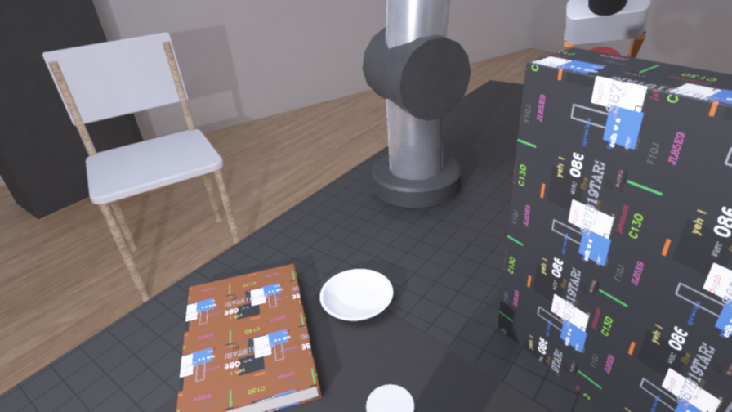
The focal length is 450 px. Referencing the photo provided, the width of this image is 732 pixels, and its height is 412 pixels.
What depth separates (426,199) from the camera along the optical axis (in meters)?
0.666

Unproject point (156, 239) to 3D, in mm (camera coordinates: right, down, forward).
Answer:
(-953, 150, 2061)

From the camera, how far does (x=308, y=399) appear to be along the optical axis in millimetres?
416

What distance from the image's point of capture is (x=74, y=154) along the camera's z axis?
7.687 ft

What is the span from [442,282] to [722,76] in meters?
0.339

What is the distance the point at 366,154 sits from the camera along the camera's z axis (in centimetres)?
263.9

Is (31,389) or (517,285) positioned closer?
(517,285)

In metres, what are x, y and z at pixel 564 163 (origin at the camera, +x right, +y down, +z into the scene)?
(0.145, -0.031, 0.331)

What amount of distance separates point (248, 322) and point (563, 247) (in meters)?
0.319

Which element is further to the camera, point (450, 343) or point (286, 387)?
point (450, 343)

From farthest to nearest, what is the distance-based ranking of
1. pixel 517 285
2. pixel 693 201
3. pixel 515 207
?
pixel 517 285 → pixel 515 207 → pixel 693 201

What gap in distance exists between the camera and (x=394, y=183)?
678mm

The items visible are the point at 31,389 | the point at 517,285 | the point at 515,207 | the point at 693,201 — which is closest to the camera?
the point at 693,201

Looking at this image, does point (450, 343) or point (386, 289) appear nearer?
point (450, 343)

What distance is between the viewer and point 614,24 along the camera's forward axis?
65.0 cm

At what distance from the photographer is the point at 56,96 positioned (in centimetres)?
220.9

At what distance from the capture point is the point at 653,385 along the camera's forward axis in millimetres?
333

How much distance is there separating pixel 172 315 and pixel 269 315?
0.128 meters

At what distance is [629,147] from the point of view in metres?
0.286

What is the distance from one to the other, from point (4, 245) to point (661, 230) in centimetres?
262.1

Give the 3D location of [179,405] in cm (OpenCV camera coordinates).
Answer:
(-16.5, 17.6, 40.1)

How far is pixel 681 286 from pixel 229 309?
415 mm

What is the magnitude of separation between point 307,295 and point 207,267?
15.3 cm
